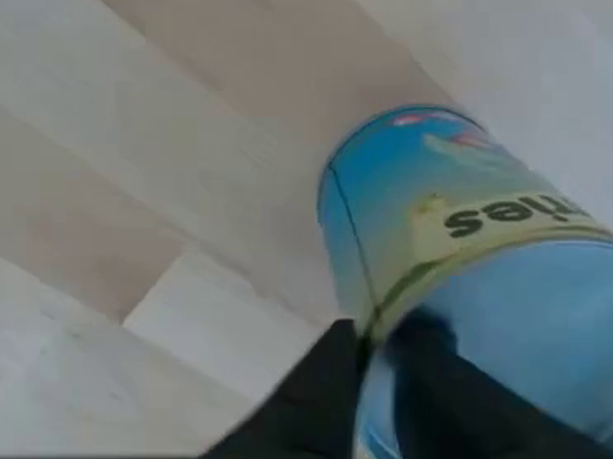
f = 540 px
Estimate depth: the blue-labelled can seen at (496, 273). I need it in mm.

91 mm

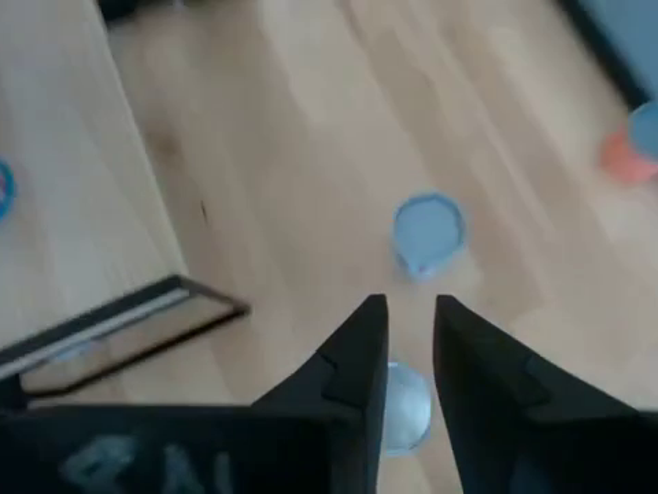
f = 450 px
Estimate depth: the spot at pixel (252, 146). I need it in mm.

511 mm

